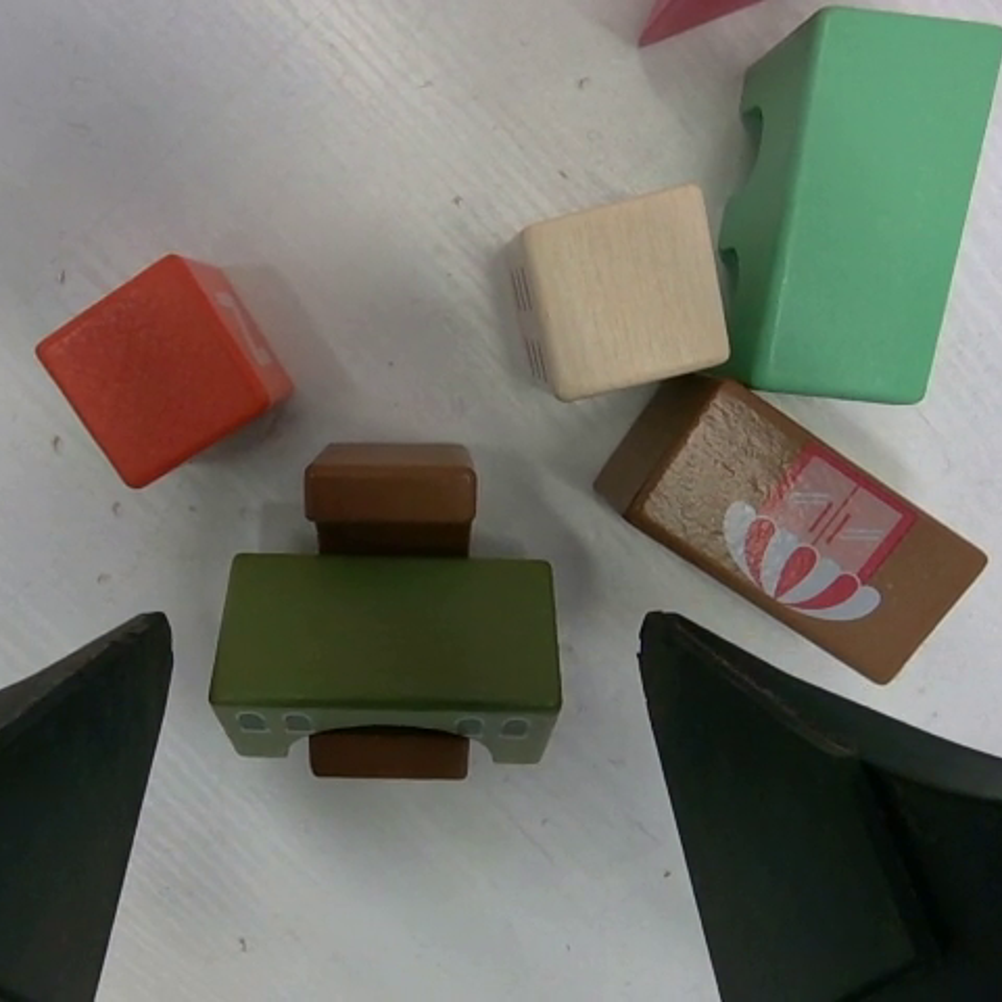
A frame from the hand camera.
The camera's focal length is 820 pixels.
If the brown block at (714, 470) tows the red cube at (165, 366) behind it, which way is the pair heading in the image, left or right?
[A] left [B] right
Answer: B
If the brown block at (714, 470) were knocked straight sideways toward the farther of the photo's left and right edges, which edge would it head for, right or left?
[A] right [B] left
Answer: B
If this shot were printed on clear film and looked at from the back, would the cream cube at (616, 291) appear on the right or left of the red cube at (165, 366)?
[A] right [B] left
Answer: B
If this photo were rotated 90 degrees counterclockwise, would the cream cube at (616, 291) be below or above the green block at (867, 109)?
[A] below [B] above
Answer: A
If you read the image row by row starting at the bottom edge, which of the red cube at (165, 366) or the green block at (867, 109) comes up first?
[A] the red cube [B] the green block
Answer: A
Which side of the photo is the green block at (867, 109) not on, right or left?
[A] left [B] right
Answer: A
